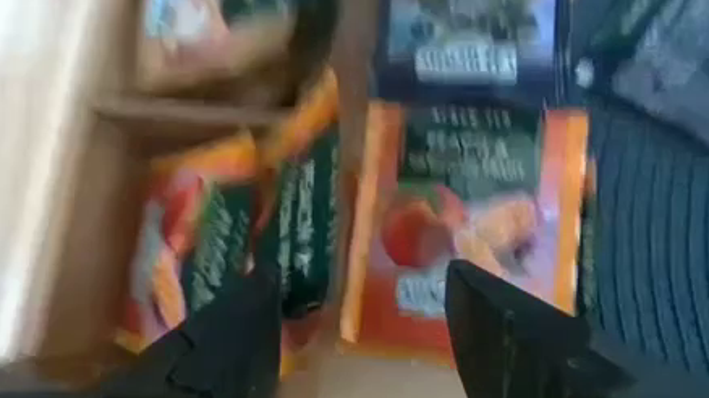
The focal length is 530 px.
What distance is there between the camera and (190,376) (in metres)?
0.061

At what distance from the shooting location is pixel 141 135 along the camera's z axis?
164 millimetres

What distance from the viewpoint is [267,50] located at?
0.417ft

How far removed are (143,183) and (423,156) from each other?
0.307 ft

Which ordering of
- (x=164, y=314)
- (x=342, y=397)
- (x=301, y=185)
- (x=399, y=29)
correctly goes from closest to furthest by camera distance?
(x=301, y=185), (x=164, y=314), (x=342, y=397), (x=399, y=29)

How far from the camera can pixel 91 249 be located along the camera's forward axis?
0.155m

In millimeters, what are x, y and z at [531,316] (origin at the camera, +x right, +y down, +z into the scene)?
(26, 18, 82)

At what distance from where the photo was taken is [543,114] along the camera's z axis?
0.552ft

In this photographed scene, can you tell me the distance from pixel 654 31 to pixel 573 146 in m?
0.051

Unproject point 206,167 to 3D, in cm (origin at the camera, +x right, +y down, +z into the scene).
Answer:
(-4.2, -0.9, 14.5)

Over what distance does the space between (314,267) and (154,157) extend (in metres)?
0.080

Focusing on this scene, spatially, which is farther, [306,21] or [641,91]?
[641,91]

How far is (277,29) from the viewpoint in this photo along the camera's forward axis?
12.4 centimetres

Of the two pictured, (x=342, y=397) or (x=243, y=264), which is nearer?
(x=243, y=264)

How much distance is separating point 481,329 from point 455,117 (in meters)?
0.096

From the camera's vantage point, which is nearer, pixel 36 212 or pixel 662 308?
pixel 662 308

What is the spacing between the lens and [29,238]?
0.195 m

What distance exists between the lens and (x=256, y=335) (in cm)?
8.7

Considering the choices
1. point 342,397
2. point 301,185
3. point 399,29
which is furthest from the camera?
point 399,29

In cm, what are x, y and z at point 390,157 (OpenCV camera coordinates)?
(1.1, -1.3, 17.3)

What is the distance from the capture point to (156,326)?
0.146 m

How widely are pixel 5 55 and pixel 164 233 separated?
137 mm

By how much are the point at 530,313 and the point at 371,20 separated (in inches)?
5.43
